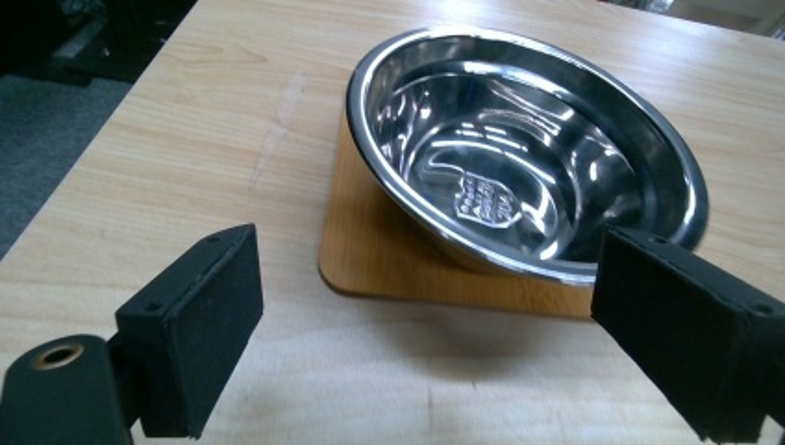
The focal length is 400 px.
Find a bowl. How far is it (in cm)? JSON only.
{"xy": [517, 158], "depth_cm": 19.8}
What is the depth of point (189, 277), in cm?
7.0
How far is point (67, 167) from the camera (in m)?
0.95
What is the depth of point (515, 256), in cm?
11.5
